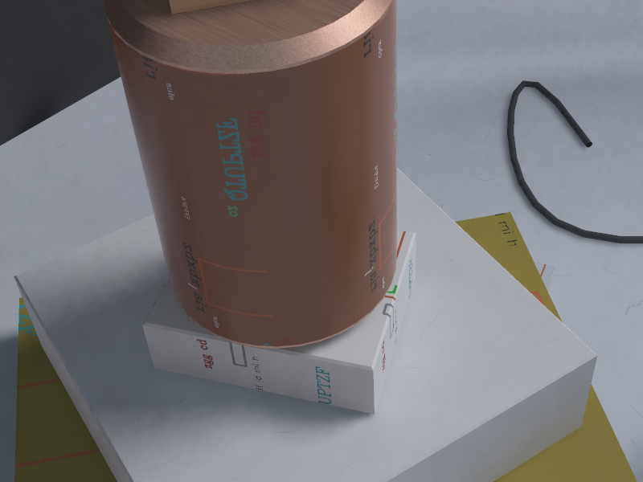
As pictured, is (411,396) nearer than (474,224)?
Yes

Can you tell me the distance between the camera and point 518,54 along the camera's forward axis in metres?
0.557

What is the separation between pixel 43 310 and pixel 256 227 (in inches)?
4.89

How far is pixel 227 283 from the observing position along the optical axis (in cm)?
28.6

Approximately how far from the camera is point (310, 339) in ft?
0.993

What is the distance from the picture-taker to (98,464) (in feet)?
1.185

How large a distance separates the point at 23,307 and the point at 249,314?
0.159 m

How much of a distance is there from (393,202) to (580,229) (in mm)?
185

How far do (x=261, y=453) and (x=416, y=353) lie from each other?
62mm

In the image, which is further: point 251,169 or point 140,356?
point 140,356

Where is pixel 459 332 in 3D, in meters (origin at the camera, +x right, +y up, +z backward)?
(0.046, -0.031, -0.340)

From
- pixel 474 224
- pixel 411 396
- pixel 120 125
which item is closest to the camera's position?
pixel 411 396

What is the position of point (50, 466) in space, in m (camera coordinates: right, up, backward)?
(-0.097, -0.081, -0.362)

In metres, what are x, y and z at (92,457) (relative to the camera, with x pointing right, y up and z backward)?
(-0.082, -0.078, -0.363)

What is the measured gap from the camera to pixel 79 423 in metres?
0.374

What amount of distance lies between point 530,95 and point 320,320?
276 mm

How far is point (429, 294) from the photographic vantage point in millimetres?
353

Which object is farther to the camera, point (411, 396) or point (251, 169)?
point (411, 396)

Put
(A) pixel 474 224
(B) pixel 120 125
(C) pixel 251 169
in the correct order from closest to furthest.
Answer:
(C) pixel 251 169, (A) pixel 474 224, (B) pixel 120 125

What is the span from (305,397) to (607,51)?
322mm

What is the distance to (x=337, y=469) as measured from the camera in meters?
0.306

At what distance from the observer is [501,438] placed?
32.9cm

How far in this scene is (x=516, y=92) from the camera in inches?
20.78
